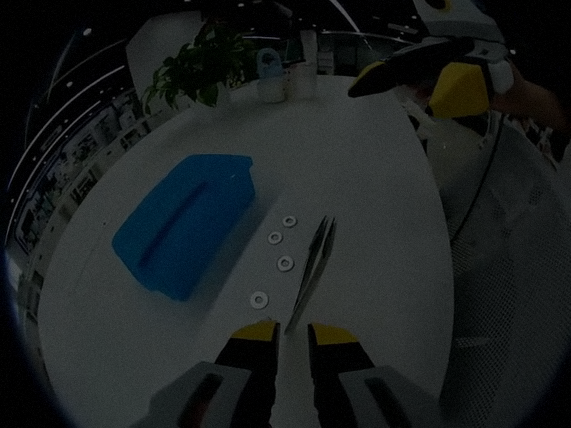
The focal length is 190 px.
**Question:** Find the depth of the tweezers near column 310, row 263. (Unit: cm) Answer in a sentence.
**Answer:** Its depth is about 17.2 cm.

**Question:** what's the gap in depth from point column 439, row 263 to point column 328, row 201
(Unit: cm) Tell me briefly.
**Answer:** Something like 6.4 cm.

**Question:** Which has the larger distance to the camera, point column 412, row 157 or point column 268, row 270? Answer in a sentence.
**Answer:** It's point column 412, row 157.

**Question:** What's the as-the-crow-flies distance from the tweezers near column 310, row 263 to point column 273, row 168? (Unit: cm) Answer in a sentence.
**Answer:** I get 16.3 cm.

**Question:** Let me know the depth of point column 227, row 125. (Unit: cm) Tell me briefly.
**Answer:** Somewhere near 42.8 cm.

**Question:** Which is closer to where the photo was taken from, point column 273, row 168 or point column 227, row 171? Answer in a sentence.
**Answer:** Point column 227, row 171 is nearer.

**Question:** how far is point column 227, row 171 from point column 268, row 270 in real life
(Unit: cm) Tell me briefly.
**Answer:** Just about 14.2 cm.

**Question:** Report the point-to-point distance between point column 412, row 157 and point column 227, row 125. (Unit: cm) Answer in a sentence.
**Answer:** My estimate is 44.7 cm.

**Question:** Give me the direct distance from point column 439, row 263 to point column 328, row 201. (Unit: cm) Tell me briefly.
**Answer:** About 14.7 cm.

